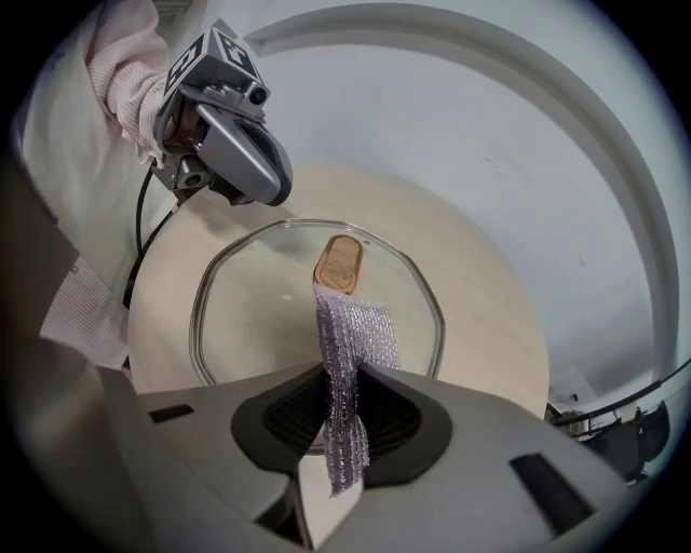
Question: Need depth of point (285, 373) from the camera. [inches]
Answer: Around 3.1in.

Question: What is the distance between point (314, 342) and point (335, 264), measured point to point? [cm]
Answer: ~8.8cm

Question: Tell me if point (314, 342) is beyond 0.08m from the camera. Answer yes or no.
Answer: Yes.

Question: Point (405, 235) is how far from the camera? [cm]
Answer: Roughly 33.7cm.

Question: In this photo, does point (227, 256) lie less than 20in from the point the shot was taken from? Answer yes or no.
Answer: Yes.

